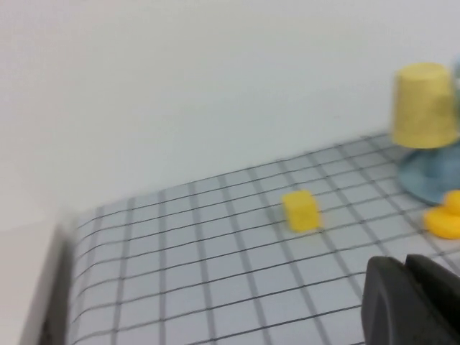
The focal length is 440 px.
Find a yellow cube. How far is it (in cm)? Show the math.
Position in the image: (300, 208)
Opposite edges: (296, 191), (306, 230)
Span in pixels = √((306 - 296)² + (230 - 191)²) = 40 px
Real span ≈ 4.8 cm
Distance from the camera = focal length · real span / span in pixels = 440 · 4.8 / 40 = 52.8 cm
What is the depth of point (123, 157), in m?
0.652
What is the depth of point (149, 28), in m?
0.580
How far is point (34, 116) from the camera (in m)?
0.603
